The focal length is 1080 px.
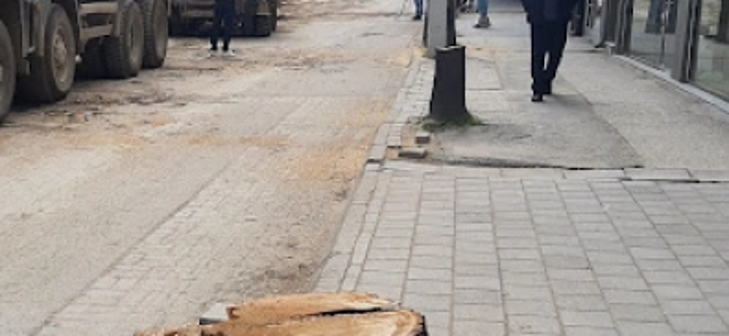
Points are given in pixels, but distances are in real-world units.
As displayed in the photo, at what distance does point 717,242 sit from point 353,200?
230cm

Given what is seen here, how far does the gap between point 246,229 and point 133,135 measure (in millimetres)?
3772

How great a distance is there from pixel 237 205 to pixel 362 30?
738 inches

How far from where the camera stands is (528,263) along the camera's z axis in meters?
5.87

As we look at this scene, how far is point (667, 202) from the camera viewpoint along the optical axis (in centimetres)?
727

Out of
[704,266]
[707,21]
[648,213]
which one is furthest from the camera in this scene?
[707,21]

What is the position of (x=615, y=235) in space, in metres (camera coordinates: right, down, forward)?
(1.44, 0.39, 6.43)

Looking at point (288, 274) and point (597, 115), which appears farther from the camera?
point (597, 115)

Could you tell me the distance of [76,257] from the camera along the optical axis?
599 cm

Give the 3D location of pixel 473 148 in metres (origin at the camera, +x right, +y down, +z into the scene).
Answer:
(0.88, -0.16, 8.96)

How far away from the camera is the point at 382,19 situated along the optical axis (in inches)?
1197

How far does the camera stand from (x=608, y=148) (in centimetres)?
900

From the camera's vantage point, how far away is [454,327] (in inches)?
188

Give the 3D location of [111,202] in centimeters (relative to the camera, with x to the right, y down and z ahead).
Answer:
(-176, 24, 738)

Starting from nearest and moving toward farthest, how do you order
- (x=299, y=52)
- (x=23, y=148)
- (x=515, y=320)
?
(x=515, y=320) → (x=23, y=148) → (x=299, y=52)

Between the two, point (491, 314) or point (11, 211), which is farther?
point (11, 211)

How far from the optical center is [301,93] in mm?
13622

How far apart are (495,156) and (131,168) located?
2900mm

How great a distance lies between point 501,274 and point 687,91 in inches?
293

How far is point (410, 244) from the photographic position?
20.3 ft

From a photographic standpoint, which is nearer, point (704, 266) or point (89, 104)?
point (704, 266)

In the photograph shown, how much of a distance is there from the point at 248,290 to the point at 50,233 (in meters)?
1.69

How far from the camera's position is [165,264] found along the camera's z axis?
19.3 feet
